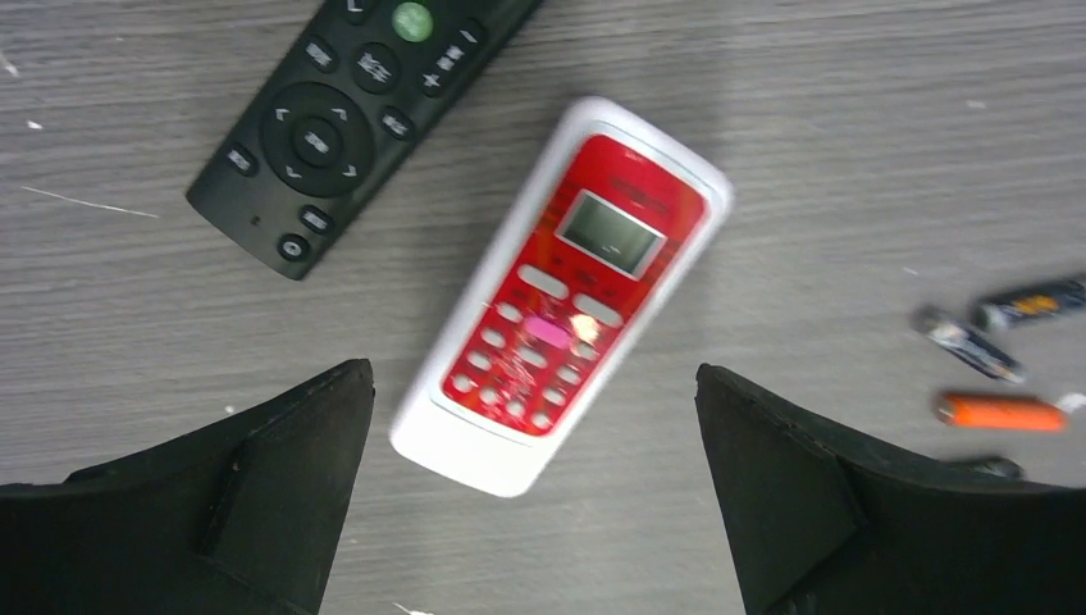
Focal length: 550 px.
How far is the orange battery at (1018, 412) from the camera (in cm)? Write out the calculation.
Real size ≈ 4.7 cm
Edge pixels: (935, 409), (1065, 415)
Size in the image = √((1065 − 935)² + (415 − 409)²) = 130 px
Distance from the camera = focal length × real size / size in the image = 550 × 4.7 / 130 = 19.9 cm
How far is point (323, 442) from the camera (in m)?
0.118
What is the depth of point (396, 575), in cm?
23.4
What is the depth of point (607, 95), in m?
0.158
